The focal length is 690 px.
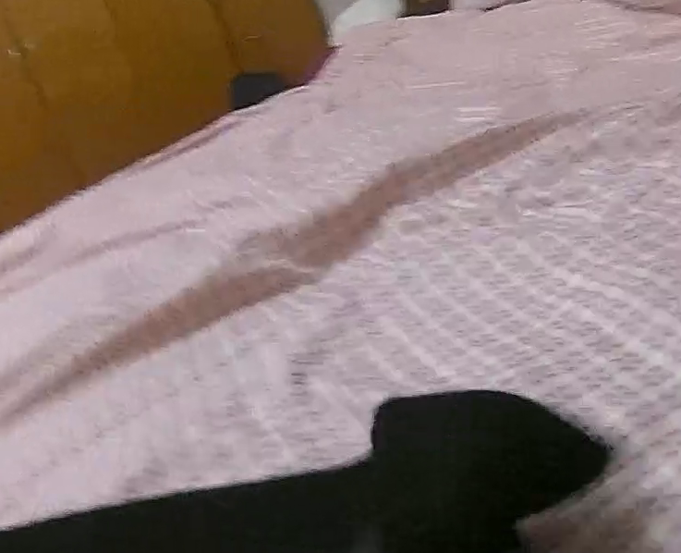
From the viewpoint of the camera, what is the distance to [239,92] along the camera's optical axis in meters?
2.796

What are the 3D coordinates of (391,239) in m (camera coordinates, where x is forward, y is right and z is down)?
(0.366, 0.027, -0.020)

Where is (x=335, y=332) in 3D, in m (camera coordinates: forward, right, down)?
(0.288, -0.002, 0.023)

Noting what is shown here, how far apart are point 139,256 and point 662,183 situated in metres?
0.402

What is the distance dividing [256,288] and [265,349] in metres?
0.085

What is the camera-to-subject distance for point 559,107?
18.89 inches

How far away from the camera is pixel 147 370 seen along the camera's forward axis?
0.330 metres

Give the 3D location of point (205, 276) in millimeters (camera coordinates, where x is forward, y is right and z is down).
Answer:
(383, -76, -1)

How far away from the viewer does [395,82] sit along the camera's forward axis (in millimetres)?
915

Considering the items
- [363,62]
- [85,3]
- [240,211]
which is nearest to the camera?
[240,211]

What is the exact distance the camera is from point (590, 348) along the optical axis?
0.210 meters

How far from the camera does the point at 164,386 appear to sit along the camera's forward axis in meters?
0.304

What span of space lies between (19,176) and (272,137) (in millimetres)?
2120

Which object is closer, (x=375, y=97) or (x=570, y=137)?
(x=570, y=137)

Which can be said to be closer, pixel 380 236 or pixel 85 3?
pixel 380 236

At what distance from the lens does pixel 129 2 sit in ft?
8.620

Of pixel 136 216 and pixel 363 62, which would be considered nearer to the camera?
pixel 136 216

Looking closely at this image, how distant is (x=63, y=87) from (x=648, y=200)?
275.2 centimetres

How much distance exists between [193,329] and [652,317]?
0.768 ft

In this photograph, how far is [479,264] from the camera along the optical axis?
0.298m

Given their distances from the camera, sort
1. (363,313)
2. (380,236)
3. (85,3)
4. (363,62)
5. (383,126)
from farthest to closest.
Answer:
(85,3) → (363,62) → (383,126) → (380,236) → (363,313)

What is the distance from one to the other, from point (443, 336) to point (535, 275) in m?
0.047

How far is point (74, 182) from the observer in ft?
8.787
